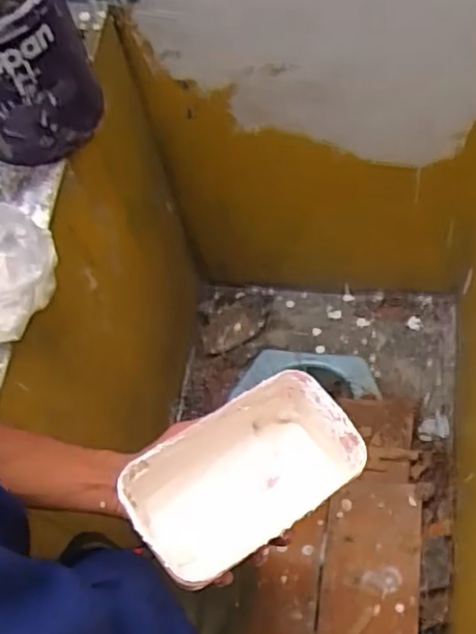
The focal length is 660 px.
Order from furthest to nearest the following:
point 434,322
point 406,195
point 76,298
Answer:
point 434,322 → point 406,195 → point 76,298

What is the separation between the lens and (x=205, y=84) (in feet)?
3.771

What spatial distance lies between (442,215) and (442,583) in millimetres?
723

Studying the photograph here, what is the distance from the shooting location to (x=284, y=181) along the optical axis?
131.8 cm

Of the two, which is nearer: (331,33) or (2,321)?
(2,321)

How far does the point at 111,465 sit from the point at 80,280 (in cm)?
44.6

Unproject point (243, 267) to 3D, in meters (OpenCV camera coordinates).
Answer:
(0.018, -0.102, 1.525)

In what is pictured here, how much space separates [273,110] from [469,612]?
964 mm

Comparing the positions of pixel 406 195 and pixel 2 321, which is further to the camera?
pixel 406 195

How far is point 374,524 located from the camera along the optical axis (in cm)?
126.7

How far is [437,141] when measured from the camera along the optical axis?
1156mm

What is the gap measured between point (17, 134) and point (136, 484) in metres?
0.532

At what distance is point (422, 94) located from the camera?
3.584 ft

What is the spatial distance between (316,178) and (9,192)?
0.594 meters

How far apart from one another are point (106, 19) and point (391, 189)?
563mm

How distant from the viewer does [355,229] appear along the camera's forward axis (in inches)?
54.78

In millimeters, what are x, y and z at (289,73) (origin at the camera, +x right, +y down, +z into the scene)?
(88, -369, 1098)

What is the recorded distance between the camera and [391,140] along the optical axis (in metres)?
1.182

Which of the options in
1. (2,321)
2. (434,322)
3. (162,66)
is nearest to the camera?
(2,321)

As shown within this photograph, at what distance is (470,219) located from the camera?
4.323 feet

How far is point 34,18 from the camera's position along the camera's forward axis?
0.765m

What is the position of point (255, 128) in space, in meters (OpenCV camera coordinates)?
(0.038, -0.318, 1.221)

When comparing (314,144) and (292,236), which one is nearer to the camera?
(314,144)
